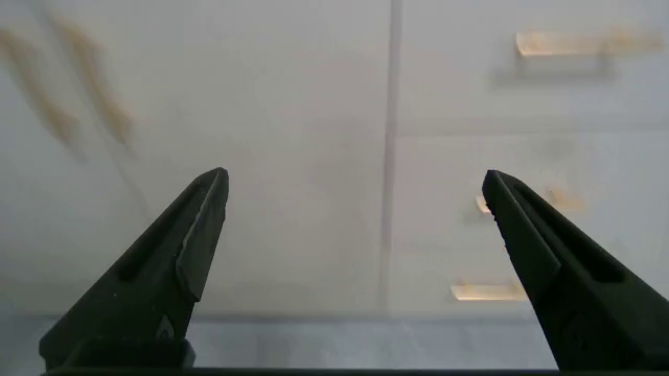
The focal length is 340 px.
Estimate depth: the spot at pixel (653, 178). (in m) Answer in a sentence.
The distance from the camera to the spot at pixel (653, 178) is 0.518 metres.
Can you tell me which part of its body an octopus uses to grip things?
An octopus grips things with the suckers on its arms.
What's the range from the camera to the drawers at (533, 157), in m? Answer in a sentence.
The range from the camera to the drawers at (533, 157) is 0.501 metres.
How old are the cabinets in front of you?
I can't tell from the photo.
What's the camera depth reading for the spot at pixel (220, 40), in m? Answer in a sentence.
Looking through the camera, the spot at pixel (220, 40) is about 0.410 metres away.
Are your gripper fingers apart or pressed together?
My gripper fingers are apart, with a wide gap between them.
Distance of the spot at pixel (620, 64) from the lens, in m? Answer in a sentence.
The spot at pixel (620, 64) has a depth from the camera of 0.408 metres.
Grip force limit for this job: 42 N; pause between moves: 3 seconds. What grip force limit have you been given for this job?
My grip force limit for this job is 42 N.
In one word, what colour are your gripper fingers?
Black
